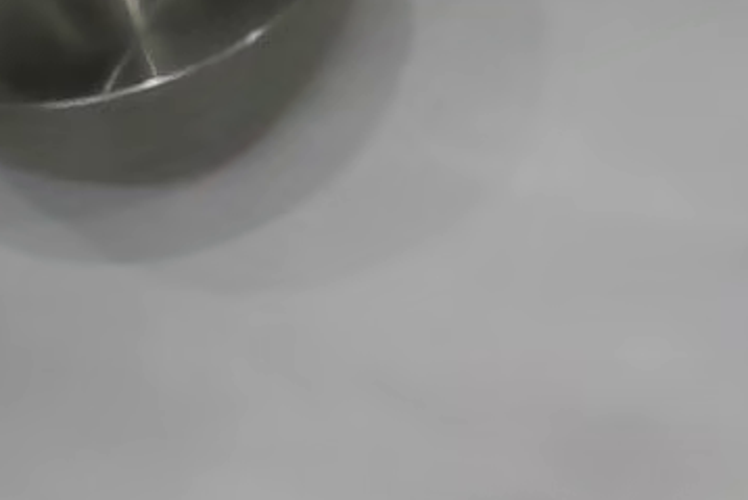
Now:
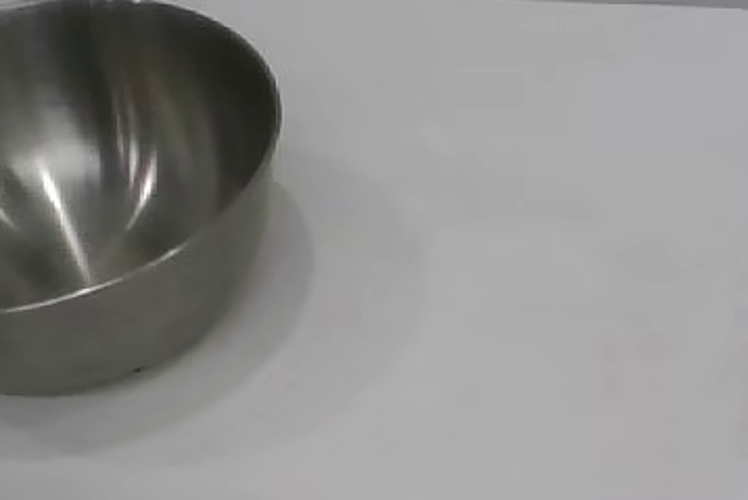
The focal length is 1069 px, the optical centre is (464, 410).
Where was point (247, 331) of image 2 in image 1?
[326, 122]
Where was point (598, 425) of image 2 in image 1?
[732, 293]
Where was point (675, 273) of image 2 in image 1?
out of view
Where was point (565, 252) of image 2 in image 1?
[717, 50]
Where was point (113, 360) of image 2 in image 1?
[169, 158]
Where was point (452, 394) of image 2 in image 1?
[562, 233]
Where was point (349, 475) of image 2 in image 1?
[436, 326]
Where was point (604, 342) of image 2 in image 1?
out of view
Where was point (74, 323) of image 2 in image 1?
[123, 121]
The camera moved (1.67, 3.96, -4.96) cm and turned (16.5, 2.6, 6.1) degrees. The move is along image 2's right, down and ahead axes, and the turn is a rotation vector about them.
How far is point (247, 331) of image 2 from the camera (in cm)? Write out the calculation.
Same point in image 1: (326, 122)
Lens distortion: small
Corrected for the turn = (326, 122) rotated by (-16.5, -2.6, -6.1) degrees = (268, 453)
Disparity in y = 453 - 331 = 122 px
Pixels from centre = 453 - 410 = 43 px
Depth = (focal length × move down - pixels from centre × move ahead) / disparity = (1069 × 3.96 - 43 × (-4.96)) / 122 = (4233.24 - (-213.28)) / 122 = 4446.52 / 122 = 36.4 cm
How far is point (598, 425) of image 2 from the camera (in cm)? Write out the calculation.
Same point in image 1: (732, 293)
Lens distortion: small
Corrected for the turn = (732, 293) rotated by (-16.5, -2.6, -6.1) degrees = (685, 577)
Disparity in y = 577 - 425 = 152 px
Pixels from centre = 577 - 410 = 167 px
Depth = (focal length × move down - pixels from centre × move ahead) / disparity = (1069 × 3.96 - 167 × (-4.96)) / 152 = (4233.24 - (-828.32)) / 152 = 5061.56 / 152 = 33.3 cm
